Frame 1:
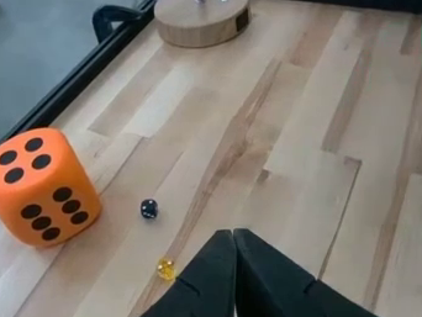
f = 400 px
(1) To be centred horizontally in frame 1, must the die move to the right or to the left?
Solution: right
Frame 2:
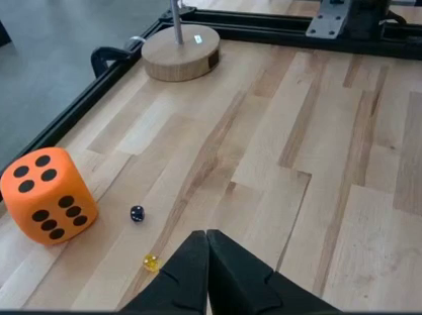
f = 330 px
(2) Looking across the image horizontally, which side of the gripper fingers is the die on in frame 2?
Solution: left
